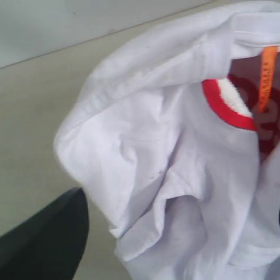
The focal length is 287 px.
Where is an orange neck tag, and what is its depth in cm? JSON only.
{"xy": [265, 75], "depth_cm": 23.8}
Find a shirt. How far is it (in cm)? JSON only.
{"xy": [166, 134], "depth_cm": 24.6}
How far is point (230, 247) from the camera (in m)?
0.219
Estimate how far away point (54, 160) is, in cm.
46.9
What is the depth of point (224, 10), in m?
0.222
